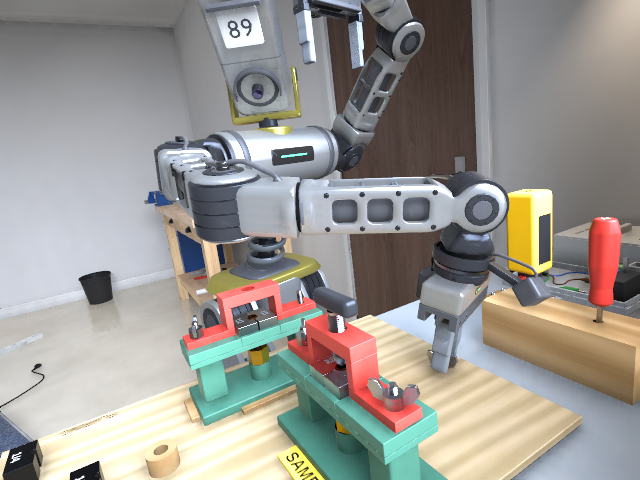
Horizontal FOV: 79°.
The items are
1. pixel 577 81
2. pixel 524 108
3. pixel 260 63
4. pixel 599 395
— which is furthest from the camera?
pixel 524 108

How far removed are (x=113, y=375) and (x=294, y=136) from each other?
2.18 m

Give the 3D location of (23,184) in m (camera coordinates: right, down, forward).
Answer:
(-2.746, -0.514, 3.624)

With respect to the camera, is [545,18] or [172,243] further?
[172,243]

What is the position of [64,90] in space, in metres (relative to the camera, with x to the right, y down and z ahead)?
(-2.407, -1.409, 3.687)

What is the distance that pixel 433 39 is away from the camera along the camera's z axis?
1.29m

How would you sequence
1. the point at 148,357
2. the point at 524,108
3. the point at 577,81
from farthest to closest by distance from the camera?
the point at 148,357, the point at 524,108, the point at 577,81

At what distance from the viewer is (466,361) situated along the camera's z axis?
1.723 ft

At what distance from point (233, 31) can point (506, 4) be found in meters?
0.80

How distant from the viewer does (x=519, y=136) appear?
1.10 metres

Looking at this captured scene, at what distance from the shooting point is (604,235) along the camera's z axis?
1.426 feet

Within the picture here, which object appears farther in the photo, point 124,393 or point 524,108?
point 124,393

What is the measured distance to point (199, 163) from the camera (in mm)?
568

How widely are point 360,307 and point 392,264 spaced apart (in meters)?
0.41

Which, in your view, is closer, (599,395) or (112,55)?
(599,395)

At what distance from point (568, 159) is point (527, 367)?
2.353ft

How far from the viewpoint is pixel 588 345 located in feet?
1.49

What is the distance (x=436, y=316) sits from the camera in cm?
44.2

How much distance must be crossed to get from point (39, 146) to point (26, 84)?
1.798ft

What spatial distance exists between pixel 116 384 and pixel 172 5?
3218 millimetres

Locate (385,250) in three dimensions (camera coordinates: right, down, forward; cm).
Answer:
(29.4, 4.7, 175.6)

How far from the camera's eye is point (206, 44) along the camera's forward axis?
10.747 ft

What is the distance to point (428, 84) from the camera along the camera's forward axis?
4.423ft
